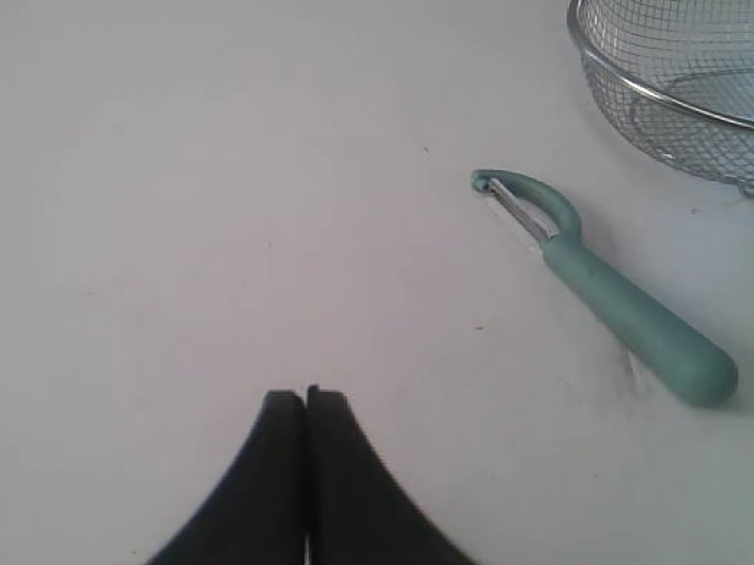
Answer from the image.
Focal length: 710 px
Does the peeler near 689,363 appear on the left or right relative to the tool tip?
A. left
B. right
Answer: B
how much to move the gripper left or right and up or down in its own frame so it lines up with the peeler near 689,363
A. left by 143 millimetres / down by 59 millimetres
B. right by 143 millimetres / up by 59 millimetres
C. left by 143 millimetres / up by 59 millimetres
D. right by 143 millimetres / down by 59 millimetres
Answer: D
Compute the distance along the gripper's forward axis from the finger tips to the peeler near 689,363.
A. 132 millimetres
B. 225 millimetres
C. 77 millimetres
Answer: A
